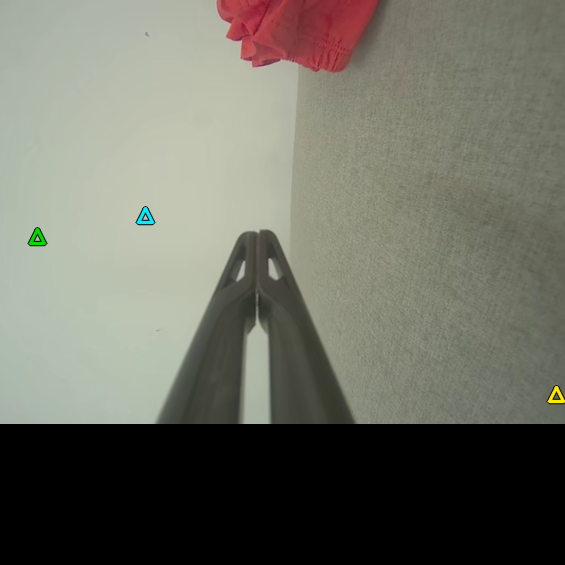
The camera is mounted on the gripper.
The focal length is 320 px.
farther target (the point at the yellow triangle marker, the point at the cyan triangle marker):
point at the cyan triangle marker
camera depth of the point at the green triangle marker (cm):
50.0
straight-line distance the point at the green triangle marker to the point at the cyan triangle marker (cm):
18.0
